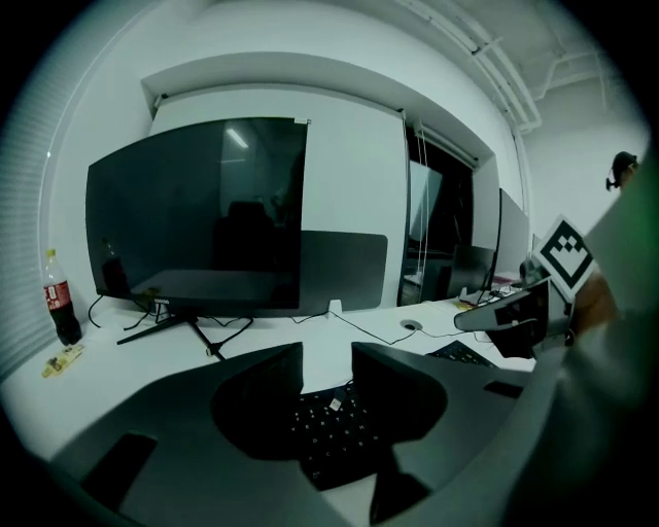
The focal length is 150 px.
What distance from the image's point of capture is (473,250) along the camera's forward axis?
22.12 inches

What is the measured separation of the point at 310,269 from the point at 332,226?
0.887 feet

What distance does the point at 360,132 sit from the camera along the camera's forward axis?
0.577 metres

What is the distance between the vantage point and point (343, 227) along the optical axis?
63.0cm

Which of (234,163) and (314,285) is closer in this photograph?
(234,163)

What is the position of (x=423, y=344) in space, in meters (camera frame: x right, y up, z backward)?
(0.236, -0.196, -0.323)

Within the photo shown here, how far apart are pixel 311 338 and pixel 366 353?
0.312 meters

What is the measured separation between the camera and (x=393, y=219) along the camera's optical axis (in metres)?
0.683

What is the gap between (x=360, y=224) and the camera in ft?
2.121

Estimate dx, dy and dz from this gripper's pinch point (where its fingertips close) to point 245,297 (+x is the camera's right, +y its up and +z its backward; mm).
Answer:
(-168, -12, -170)

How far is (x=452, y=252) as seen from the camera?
105.3cm

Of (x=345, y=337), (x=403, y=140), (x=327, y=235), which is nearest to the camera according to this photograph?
(x=345, y=337)

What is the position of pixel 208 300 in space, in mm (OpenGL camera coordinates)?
(-239, -71, -264)

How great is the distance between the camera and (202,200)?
0.220 meters

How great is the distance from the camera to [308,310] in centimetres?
43.9

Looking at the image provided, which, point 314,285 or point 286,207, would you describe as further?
point 314,285

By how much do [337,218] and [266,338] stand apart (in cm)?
49.4

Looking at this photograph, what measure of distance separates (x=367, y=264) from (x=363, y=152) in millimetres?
521

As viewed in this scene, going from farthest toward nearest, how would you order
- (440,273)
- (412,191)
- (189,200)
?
(440,273), (412,191), (189,200)

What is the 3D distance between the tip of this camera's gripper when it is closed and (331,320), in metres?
0.349

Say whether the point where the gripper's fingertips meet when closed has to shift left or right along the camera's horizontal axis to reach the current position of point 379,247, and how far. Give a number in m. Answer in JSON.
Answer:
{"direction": "right", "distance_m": 0.145}

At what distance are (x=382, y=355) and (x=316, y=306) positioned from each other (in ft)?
1.261

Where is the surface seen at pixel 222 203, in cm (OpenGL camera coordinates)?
(-18.2, 10.7, -23.0)

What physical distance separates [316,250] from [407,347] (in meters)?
0.329

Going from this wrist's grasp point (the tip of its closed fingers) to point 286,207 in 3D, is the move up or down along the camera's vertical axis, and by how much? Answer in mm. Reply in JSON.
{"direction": "up", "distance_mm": 153}

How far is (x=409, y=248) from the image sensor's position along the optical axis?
0.866 metres

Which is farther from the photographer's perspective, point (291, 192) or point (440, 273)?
point (440, 273)
